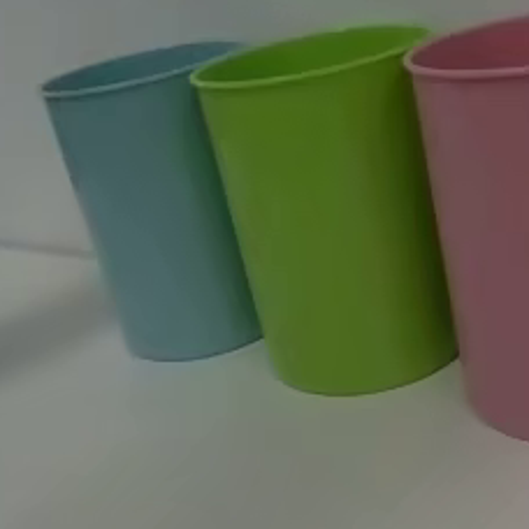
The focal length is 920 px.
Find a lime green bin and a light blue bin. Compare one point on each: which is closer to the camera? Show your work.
Lime green bin: at (325, 179), depth: about 53.2 cm
Light blue bin: at (140, 158), depth: about 62.0 cm
Compare the depths: 53.2 < 62.0
Closer: lime green bin
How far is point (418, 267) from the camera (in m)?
0.577
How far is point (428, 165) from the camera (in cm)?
52.5
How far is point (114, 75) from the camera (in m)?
0.724
